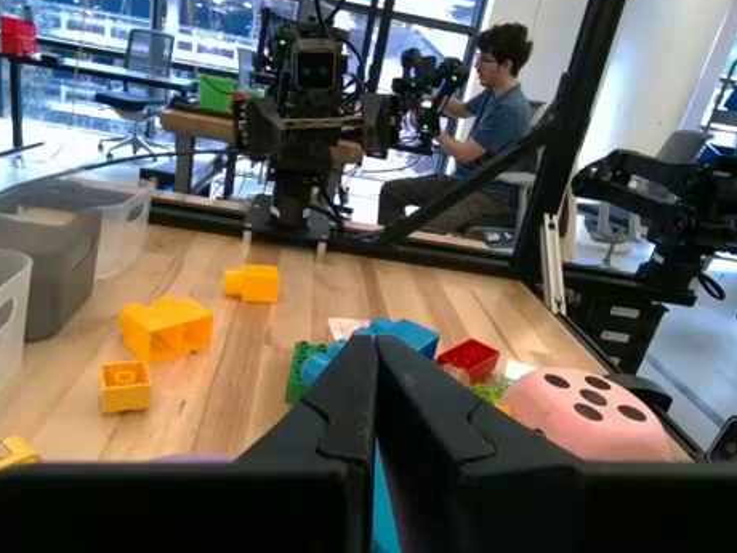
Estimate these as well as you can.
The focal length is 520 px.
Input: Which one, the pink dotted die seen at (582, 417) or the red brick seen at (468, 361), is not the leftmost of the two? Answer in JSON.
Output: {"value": "the pink dotted die"}
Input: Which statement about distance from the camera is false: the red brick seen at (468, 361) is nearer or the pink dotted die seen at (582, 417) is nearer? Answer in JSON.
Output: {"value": "the red brick is nearer"}
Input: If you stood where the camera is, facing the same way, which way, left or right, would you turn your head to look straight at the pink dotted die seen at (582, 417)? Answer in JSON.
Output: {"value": "right"}
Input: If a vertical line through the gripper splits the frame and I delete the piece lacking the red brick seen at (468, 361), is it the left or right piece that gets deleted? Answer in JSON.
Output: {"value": "left"}
